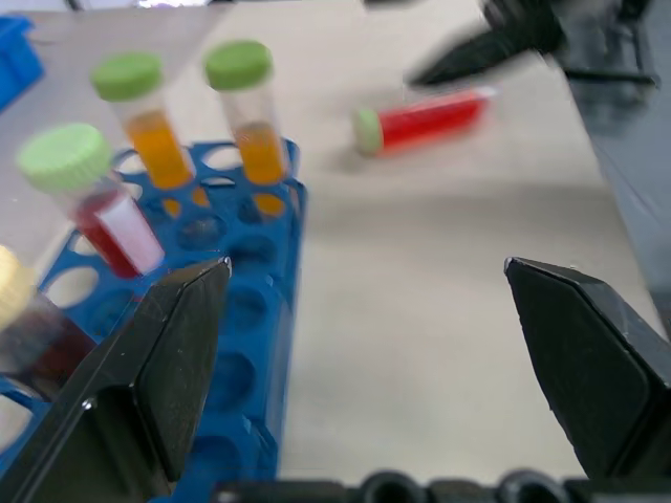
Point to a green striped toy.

I can't see the green striped toy here.

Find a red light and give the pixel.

This photo doesn't show any red light.

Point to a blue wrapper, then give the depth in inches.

I can't answer that: there isn't a blue wrapper in the photo.

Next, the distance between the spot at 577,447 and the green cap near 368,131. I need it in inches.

Approximately 10.9 inches.

